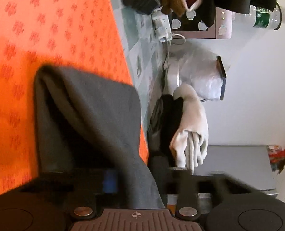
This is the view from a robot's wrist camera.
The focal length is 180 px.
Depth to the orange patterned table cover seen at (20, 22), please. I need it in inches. About 3.8 inches
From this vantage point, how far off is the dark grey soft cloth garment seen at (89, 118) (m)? About 0.122 meters
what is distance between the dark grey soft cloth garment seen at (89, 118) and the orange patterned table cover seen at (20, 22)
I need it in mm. About 94 millimeters
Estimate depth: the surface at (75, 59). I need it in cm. About 17.8 centimeters
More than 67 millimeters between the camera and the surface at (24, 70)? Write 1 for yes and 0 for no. 1
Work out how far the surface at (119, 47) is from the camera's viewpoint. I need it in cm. About 30.2 centimeters
